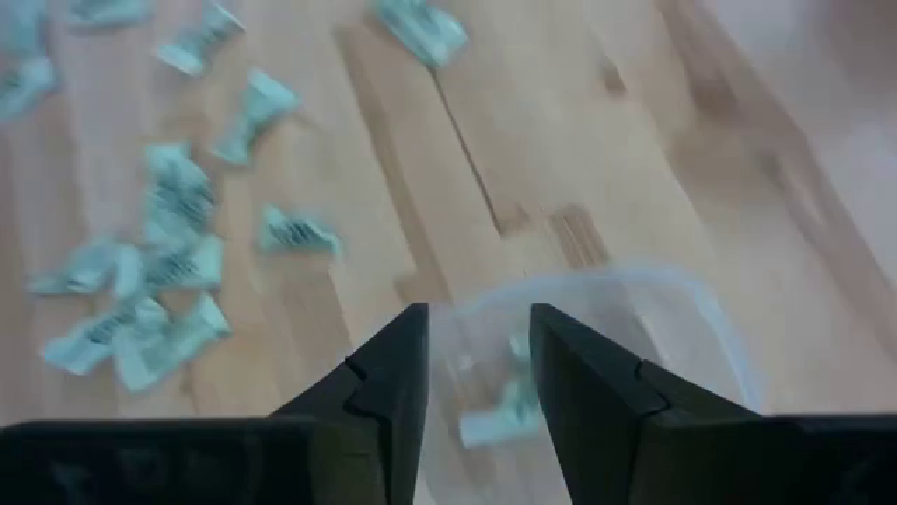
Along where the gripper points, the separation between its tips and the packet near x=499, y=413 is 6.9 centimeters.
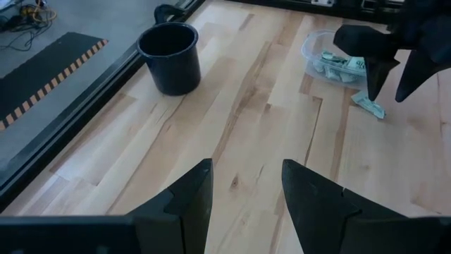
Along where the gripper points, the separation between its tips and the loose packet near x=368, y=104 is 26.9 centimeters.
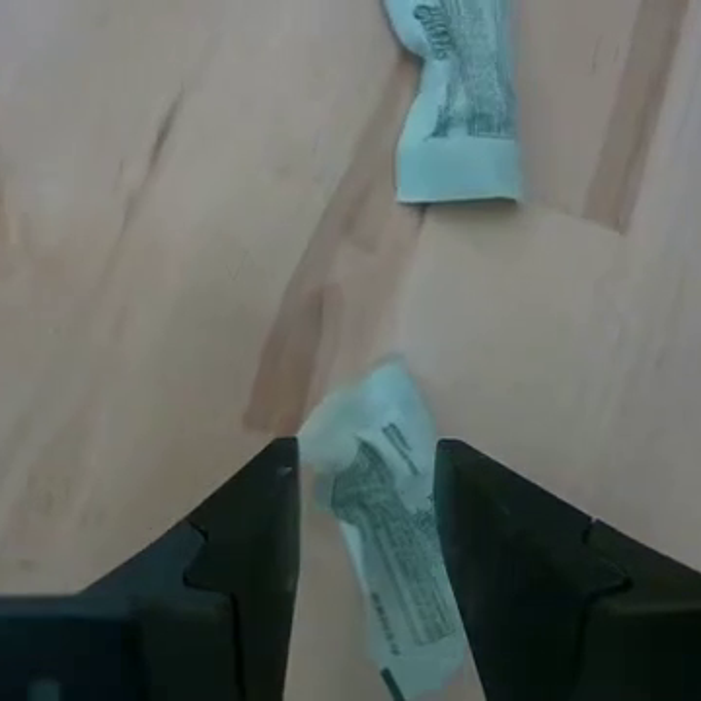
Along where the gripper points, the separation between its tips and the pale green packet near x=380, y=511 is 0.8 centimeters.
